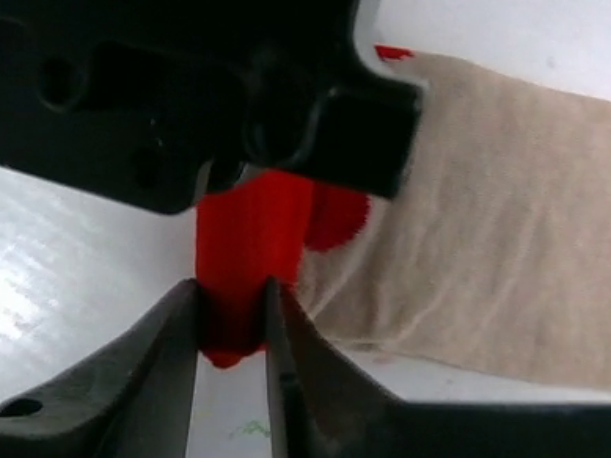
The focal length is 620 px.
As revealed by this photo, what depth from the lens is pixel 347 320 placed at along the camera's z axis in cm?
16.9

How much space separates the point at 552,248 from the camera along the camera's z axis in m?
0.180

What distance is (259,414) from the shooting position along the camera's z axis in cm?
16.6

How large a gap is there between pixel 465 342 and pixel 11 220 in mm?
126

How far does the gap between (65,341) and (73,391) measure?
0.265 ft

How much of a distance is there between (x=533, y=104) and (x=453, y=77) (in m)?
0.025

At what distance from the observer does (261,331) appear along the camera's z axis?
0.153 m

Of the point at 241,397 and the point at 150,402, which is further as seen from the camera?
the point at 241,397

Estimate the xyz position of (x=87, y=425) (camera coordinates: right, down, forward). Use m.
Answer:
(-0.023, 0.021, 0.065)

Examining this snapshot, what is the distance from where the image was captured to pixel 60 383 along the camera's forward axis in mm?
84

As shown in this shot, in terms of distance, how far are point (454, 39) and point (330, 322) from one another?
0.277 ft

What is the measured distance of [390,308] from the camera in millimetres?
171

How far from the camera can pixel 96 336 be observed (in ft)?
0.513

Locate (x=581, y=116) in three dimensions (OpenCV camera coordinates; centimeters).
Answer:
(7.8, -3.2, 18.0)

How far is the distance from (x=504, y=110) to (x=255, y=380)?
10.1 cm

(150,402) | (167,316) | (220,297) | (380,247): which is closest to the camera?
(150,402)

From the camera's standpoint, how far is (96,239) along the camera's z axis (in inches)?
6.12

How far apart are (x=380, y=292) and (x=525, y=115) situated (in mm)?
64

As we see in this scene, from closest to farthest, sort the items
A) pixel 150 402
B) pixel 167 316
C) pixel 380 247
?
1. pixel 150 402
2. pixel 167 316
3. pixel 380 247

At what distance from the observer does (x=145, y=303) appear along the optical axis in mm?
159

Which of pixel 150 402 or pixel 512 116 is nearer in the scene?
pixel 150 402

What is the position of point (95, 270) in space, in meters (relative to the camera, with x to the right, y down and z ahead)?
(-0.054, 0.011, 0.156)

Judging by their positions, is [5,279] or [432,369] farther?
[432,369]
